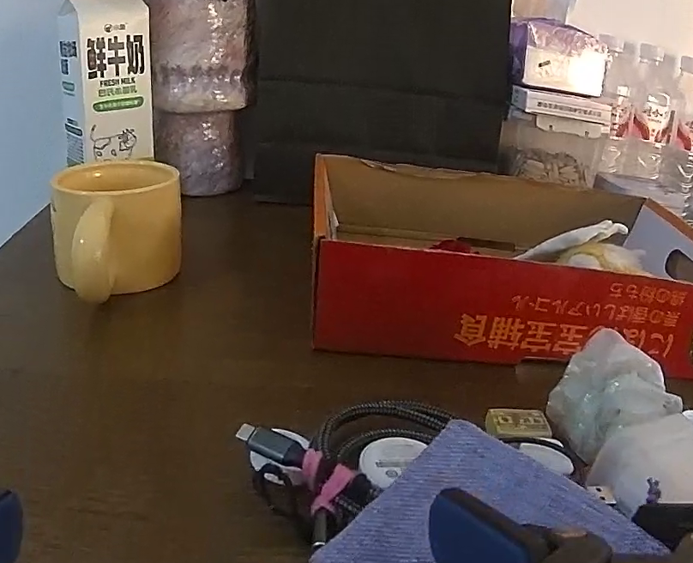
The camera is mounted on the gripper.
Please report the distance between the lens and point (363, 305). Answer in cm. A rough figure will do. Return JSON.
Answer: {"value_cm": 37}
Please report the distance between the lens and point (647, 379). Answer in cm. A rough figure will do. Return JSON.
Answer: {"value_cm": 29}
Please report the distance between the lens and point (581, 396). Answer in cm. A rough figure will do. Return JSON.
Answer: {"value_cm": 30}
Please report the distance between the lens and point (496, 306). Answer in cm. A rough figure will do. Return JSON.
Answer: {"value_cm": 38}
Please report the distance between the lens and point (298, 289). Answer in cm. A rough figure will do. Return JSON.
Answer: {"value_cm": 47}
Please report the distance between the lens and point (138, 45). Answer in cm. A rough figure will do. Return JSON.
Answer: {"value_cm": 56}
